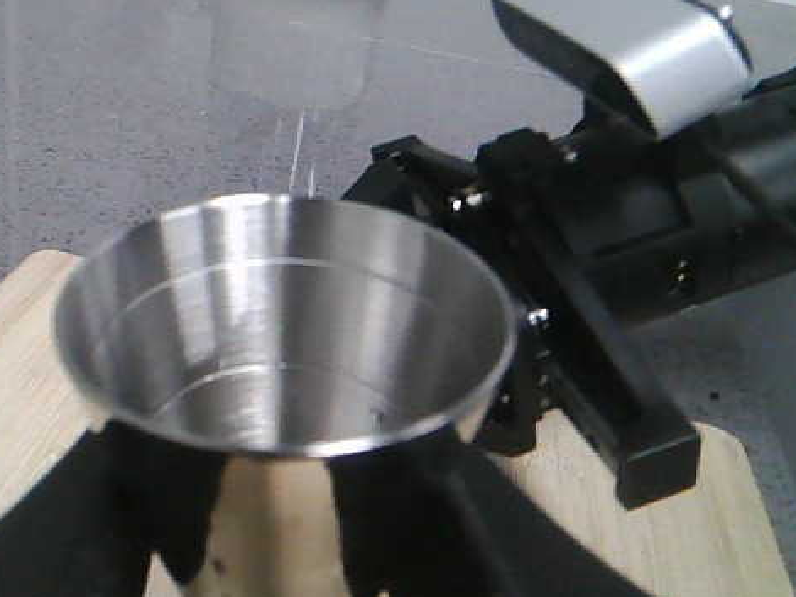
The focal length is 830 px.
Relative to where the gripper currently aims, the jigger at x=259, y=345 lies 0.1 inches left and 0.6 inches up.
